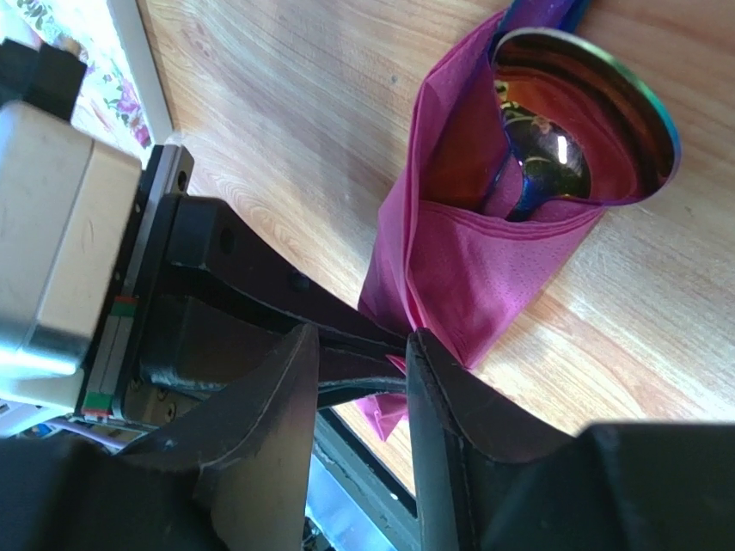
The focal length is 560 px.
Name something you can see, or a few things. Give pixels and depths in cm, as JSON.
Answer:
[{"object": "utensils", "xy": [542, 156], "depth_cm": 12.3}]

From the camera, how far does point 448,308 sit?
6.78 inches

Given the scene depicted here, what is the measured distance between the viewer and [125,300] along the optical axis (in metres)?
0.141

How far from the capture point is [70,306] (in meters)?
0.096

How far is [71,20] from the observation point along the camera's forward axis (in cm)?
37.6

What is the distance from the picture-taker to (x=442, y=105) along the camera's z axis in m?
0.138

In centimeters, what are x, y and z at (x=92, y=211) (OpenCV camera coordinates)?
(-4.9, -1.1, 9.7)

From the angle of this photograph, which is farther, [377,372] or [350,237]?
[350,237]

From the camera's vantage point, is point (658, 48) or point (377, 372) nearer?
point (658, 48)

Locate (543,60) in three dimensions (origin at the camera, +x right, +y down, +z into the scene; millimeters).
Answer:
(35, -43, 111)

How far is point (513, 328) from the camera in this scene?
0.182 meters

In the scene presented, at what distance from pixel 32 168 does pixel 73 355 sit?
0.112 ft

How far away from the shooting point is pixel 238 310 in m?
0.164

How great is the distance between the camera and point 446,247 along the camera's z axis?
0.162 meters

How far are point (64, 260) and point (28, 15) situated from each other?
1.464 feet

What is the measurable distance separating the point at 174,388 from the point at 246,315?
0.032m

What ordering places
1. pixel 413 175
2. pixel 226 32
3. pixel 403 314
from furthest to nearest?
pixel 226 32
pixel 403 314
pixel 413 175

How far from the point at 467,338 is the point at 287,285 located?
0.059 meters
